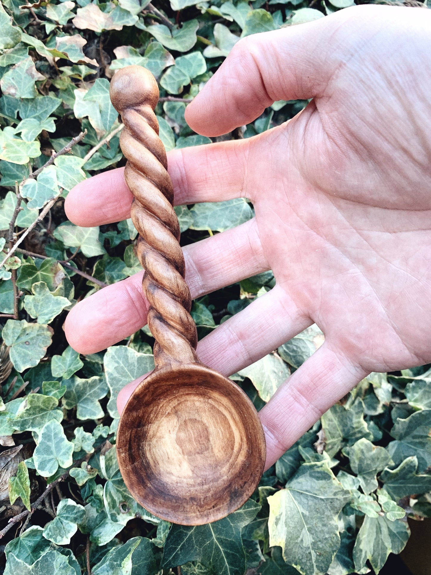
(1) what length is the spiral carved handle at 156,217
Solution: approx. 101 mm
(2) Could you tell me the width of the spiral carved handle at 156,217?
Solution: approx. 14 mm
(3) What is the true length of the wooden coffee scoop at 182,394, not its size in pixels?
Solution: approx. 157 mm
